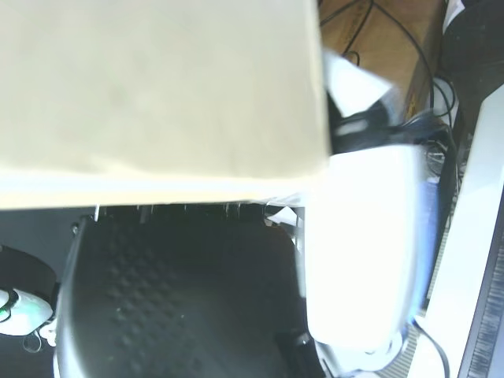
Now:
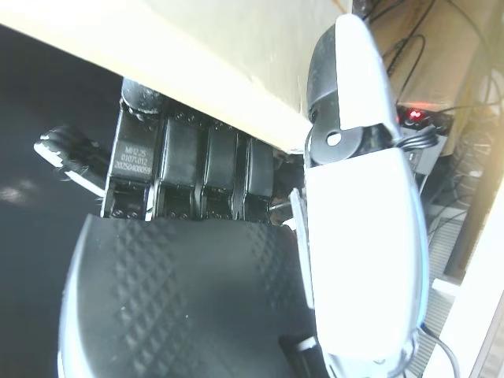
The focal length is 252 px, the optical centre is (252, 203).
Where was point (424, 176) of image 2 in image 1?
hidden
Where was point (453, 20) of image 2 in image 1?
[390, 32]
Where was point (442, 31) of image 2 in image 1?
[380, 44]
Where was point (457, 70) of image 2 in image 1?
[397, 88]
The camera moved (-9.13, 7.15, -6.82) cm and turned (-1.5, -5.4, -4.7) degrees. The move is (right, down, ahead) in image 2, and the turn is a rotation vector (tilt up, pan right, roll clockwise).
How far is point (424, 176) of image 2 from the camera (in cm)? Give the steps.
Same point in image 1: hidden, so can't triangulate
Depth by eye ≈ 61.6 cm
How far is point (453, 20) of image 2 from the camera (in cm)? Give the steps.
Same point in image 1: (390, 32)
Lens distortion: too large to triangulate
Depth by eye ≈ 48.0 cm
